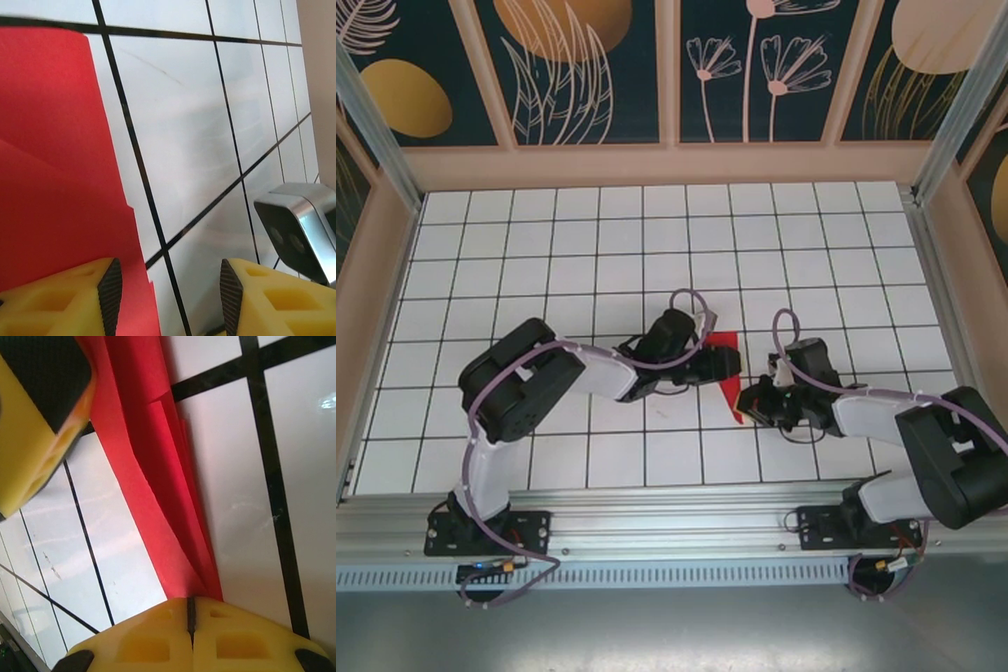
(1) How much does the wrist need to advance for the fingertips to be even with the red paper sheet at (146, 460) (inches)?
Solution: 0.4 inches
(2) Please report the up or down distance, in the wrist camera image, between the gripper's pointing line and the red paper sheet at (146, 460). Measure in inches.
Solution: up by 1.7 inches
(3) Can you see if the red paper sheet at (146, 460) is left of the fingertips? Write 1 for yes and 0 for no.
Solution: 1
